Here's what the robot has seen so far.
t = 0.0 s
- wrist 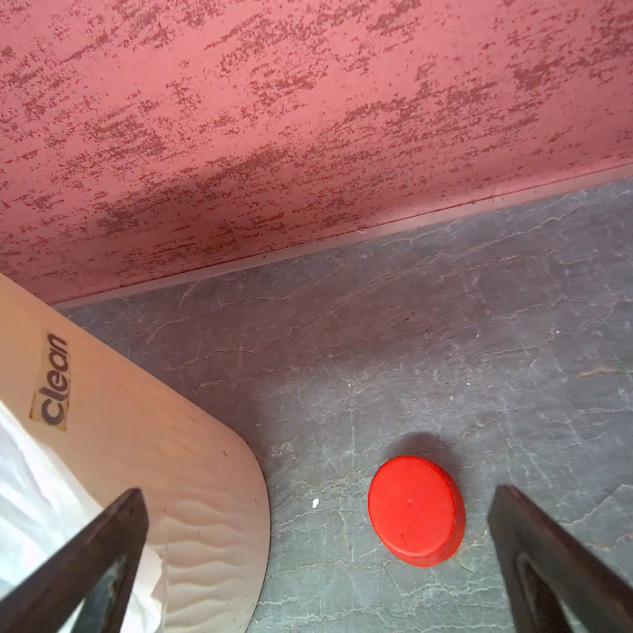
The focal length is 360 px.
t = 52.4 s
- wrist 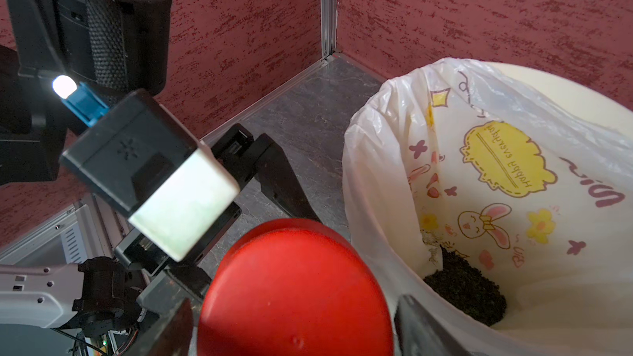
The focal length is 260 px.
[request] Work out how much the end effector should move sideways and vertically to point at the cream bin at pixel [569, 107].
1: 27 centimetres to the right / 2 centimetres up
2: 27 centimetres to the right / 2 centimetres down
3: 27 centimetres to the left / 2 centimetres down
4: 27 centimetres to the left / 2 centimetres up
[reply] 1
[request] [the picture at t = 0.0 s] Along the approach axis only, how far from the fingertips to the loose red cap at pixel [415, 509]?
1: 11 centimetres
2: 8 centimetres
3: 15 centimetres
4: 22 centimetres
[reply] 1
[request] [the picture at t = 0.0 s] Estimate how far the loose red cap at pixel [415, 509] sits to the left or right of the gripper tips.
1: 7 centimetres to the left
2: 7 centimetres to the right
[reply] 2
